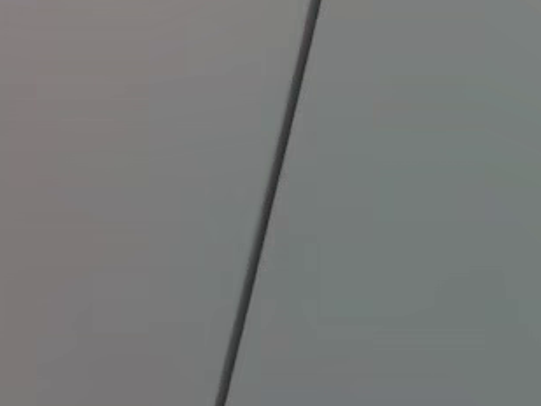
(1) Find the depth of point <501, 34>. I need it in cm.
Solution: 36
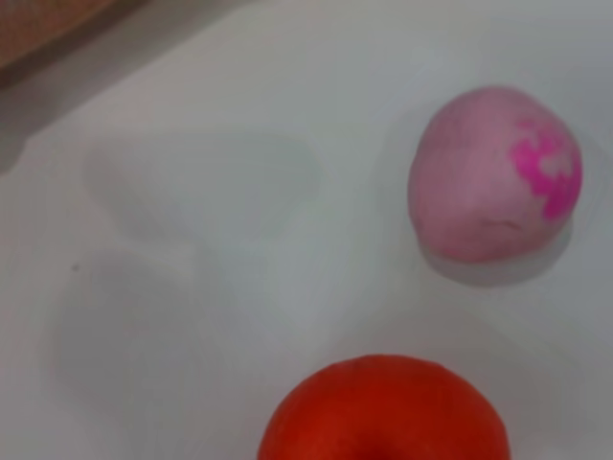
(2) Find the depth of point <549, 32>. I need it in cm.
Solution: 27
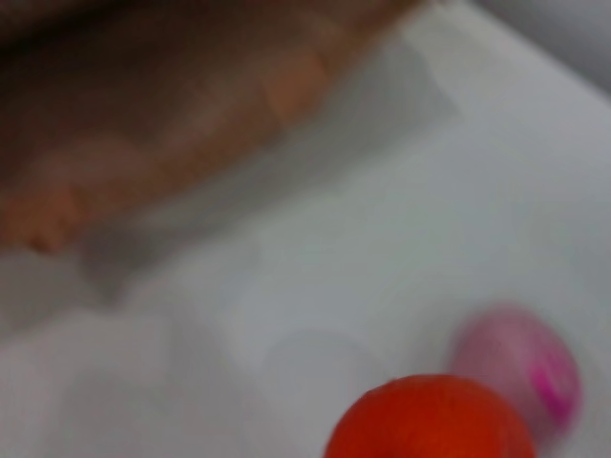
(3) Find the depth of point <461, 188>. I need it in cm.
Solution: 37
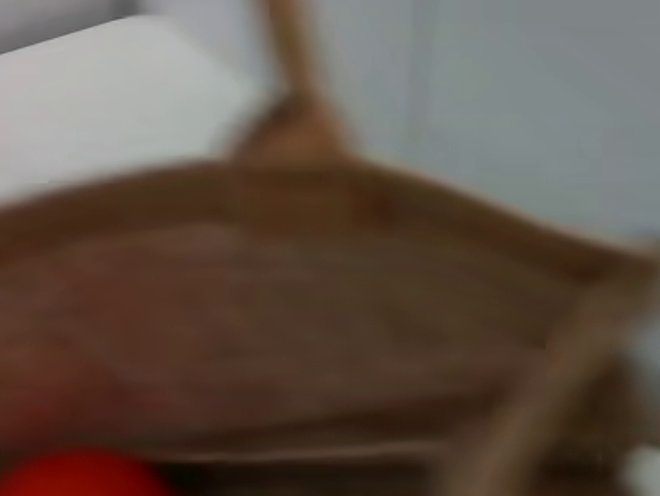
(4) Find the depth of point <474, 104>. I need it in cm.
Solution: 54
